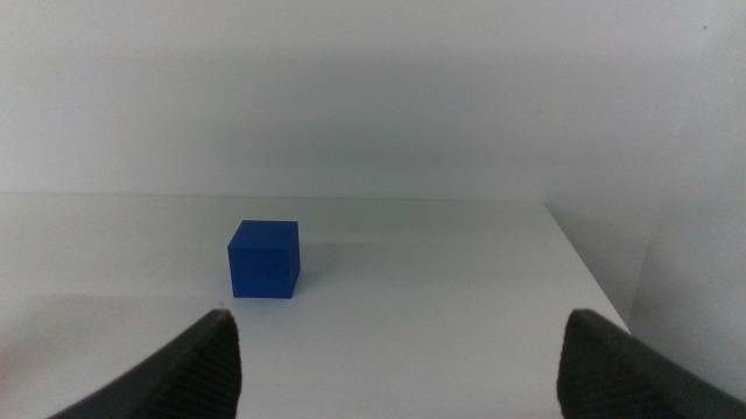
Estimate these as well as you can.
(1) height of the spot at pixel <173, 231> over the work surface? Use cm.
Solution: 0.0
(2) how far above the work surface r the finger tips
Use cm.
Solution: 18.3
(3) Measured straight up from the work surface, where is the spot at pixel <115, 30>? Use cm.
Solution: 19.7
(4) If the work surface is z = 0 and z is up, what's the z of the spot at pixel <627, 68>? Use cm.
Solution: 16.5
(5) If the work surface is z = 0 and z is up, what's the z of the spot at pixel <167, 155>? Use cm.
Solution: 5.4
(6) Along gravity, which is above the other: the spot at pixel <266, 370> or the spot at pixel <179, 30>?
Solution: spot at pixel <179, 30>
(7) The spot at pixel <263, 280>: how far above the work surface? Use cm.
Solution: 2.0
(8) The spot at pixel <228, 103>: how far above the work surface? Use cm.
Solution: 11.9
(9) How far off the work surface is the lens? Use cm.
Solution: 26.2
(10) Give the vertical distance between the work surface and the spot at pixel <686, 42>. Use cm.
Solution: 19.5
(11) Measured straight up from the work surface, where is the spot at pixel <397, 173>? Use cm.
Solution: 3.7
